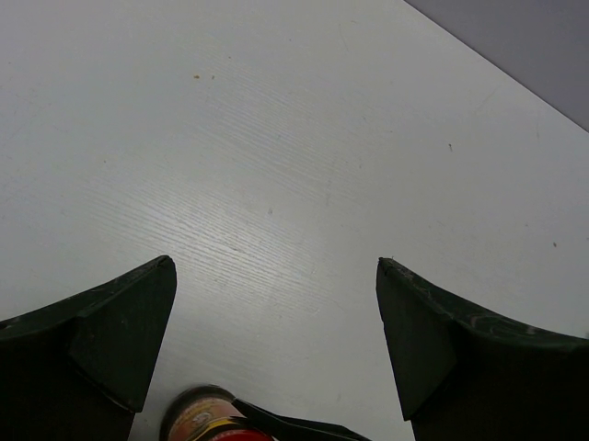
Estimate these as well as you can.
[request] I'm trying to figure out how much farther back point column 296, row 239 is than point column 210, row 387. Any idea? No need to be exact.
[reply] 2 in
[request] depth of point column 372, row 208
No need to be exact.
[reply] 16 in
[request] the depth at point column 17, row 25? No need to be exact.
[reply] 12 in
